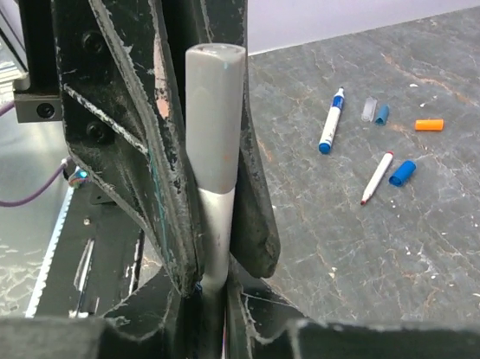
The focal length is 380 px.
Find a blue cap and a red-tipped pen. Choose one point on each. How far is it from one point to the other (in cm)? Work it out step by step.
Blue cap: at (401, 173), depth: about 41.8 cm
Red-tipped pen: at (376, 178), depth: about 42.9 cm
Offset across the image: about 2.4 cm
Depth offset = 42.9 - 41.8 = 1.1 cm
Distance = sqrt(offset across the image^2 + depth offset^2) = sqrt(2.4^2 + 1.1^2) = 2.6 cm
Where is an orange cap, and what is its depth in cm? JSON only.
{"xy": [429, 125], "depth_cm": 46.2}
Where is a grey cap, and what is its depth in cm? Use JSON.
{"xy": [216, 113], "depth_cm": 8.0}
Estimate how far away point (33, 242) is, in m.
0.497
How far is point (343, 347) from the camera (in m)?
0.033
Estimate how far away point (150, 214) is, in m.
0.108
